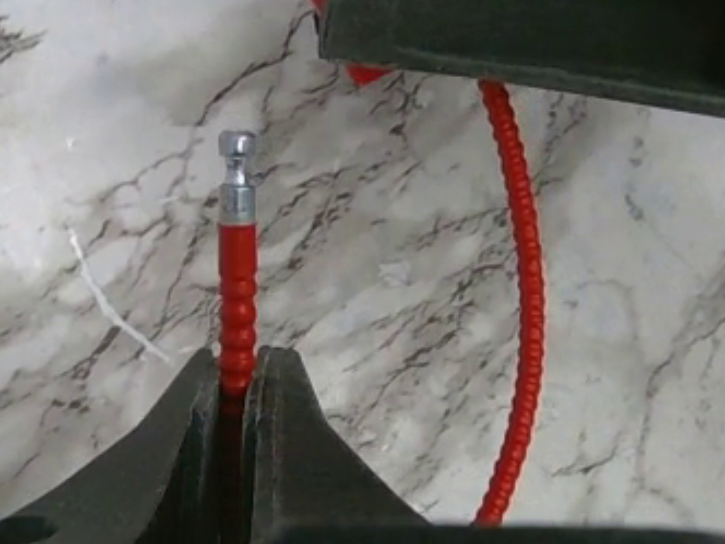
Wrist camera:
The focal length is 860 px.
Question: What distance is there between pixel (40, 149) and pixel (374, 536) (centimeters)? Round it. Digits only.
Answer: 19

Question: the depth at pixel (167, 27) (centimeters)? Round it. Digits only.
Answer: 23

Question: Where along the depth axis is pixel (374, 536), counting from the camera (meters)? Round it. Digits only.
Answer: 0.03

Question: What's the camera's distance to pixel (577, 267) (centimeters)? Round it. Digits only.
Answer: 28

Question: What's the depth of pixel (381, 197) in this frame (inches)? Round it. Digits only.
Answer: 10

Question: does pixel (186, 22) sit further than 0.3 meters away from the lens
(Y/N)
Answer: N.

